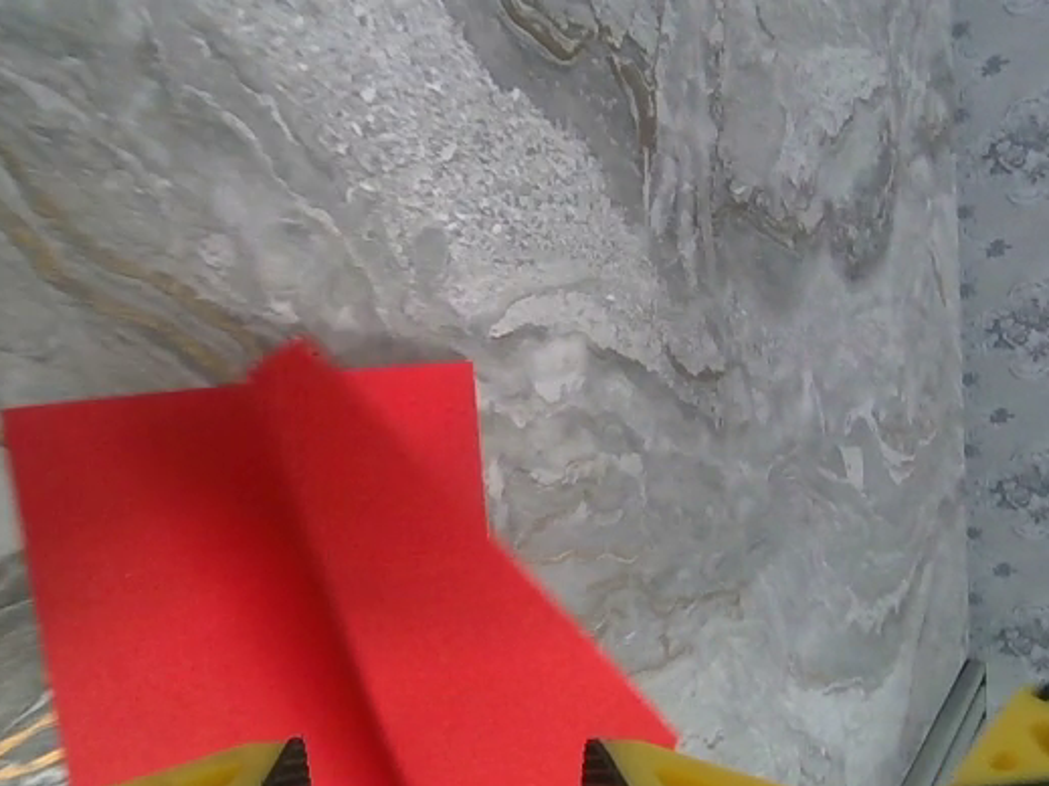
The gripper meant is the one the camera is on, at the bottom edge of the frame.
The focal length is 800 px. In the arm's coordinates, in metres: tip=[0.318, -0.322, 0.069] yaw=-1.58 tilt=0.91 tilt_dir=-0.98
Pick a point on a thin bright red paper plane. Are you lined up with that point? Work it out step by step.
Thin bright red paper plane: at (265, 560)
Where the gripper would land if lowered vertically: (208, 702)
Gap right in the image ~ 0.011 m
Gap up in the image ~ 0.023 m
Image right, in the arm's axes = (cos(yaw), sin(yaw)) = (cos(-1.58), sin(-1.58)) = (-0.009, -1.000)
Image up, in the arm's axes = (-sin(yaw), cos(yaw)) = (1.000, -0.009)
Move = gap right * image right + gap up * image up = 0.011 * (-0.009, -1.000) + 0.023 * (1.000, -0.009) = (0.023, -0.011) m
Goal = tip + move = (0.318, -0.322) + (0.023, -0.011) = (0.341, -0.333) m
Length of the move = sqrt(0.023**2 + (-0.011)**2) = 0.025 m
Lined up (within 0.02 m)? 0.025 >= 0.02, so no
